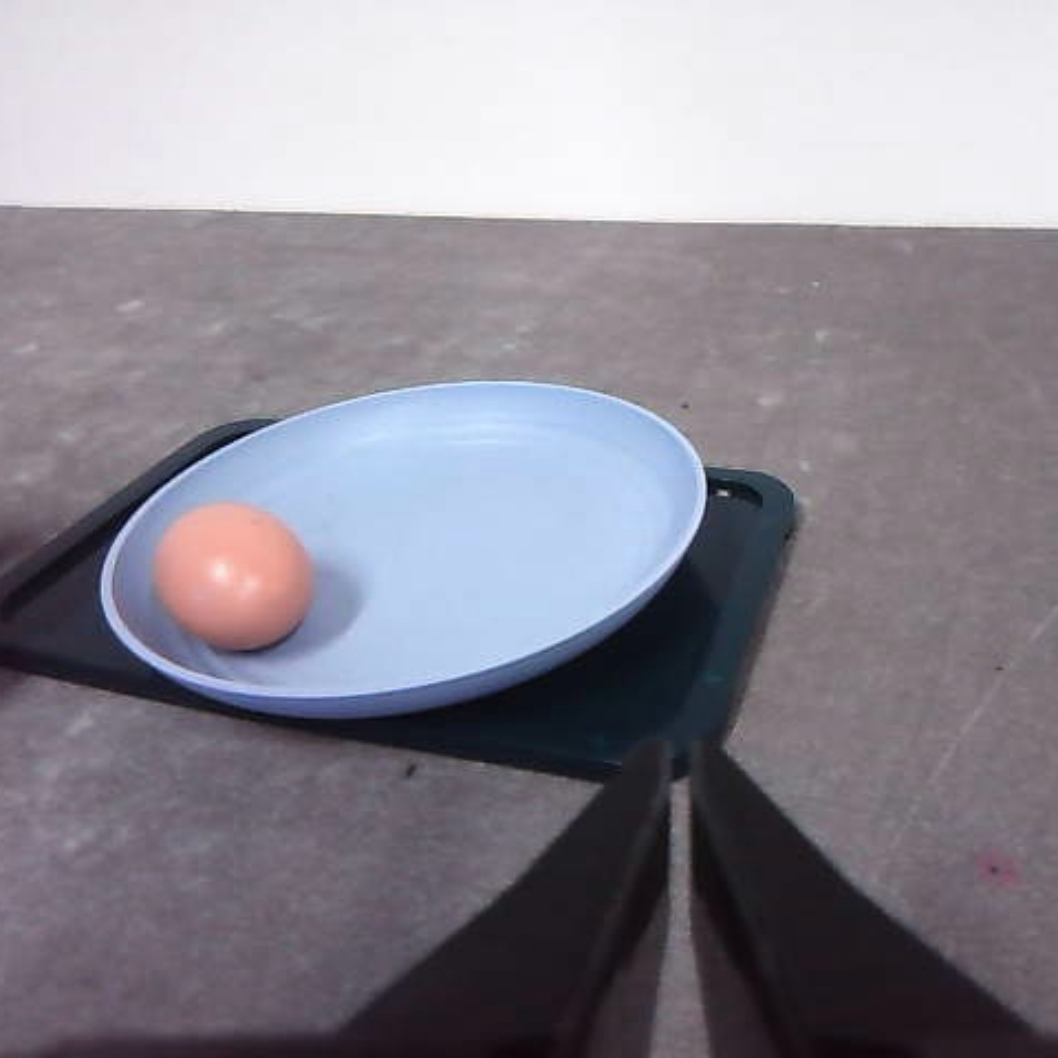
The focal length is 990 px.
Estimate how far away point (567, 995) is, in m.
0.069
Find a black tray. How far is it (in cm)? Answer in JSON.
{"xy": [664, 677], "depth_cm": 30.7}
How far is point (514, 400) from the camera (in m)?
0.422
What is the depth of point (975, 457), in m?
0.421
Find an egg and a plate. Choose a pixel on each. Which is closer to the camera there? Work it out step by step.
Egg: pixel (232, 574), depth ≈ 30.0 cm
Plate: pixel (488, 527), depth ≈ 37.4 cm
Compare the depths: 30.0 < 37.4
Closer to the camera: egg
